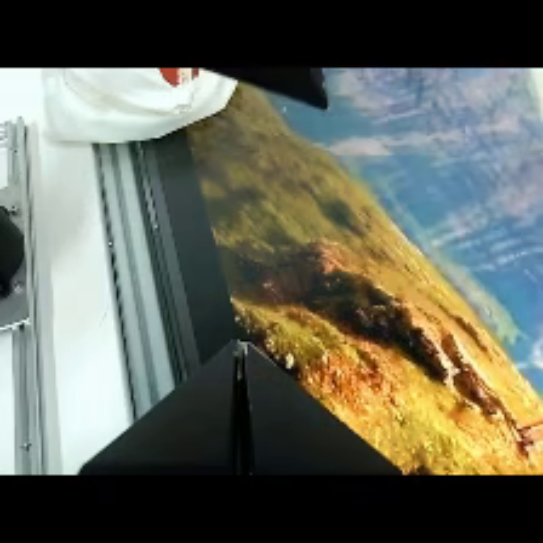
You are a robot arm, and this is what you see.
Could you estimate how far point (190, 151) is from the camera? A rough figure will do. 67 centimetres.
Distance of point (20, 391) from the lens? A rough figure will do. 54 centimetres.
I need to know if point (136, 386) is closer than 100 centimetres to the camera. Yes.
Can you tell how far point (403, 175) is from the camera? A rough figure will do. 59 centimetres.
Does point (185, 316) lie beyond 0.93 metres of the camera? No.
